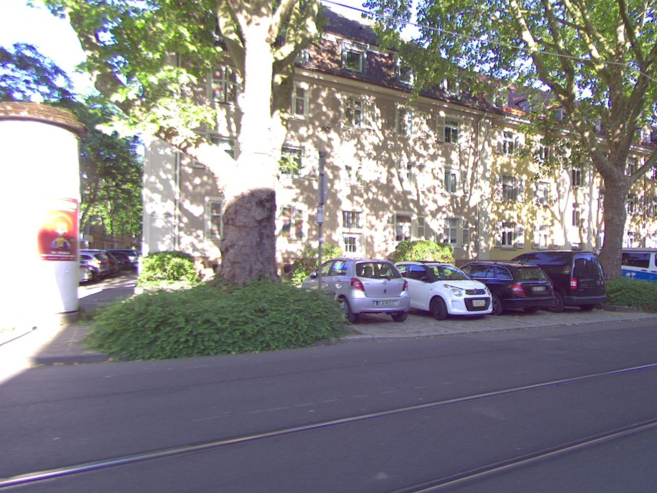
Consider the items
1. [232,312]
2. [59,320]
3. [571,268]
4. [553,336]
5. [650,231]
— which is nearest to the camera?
[232,312]

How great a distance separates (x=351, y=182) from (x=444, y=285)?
45.1 ft

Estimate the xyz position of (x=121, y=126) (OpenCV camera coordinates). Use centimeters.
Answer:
(-421, -236, 1011)

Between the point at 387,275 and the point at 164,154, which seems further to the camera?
the point at 164,154

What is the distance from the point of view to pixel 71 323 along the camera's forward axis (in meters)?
9.69

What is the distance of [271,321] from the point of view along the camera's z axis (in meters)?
8.44

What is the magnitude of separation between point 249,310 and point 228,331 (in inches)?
30.4

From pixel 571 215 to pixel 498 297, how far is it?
25318 millimetres

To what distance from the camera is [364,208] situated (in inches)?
981

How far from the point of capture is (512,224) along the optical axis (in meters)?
29.9

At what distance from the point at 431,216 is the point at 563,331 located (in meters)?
17.5

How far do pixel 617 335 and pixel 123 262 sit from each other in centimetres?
3430

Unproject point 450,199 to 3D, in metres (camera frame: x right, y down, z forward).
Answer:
(7.29, -2.70, 27.35)

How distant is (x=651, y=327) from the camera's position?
9.80m

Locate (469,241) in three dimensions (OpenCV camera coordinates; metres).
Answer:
(8.69, -0.32, 27.96)

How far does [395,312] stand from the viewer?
37.7 ft

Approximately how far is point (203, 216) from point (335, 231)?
649cm

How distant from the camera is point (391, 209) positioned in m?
25.5

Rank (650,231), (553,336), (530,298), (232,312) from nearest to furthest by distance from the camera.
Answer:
(232,312)
(553,336)
(530,298)
(650,231)

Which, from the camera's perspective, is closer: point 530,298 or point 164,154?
point 530,298

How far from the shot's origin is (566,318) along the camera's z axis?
37.4 feet

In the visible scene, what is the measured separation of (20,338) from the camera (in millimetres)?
8170

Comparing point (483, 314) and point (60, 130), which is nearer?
point (60, 130)
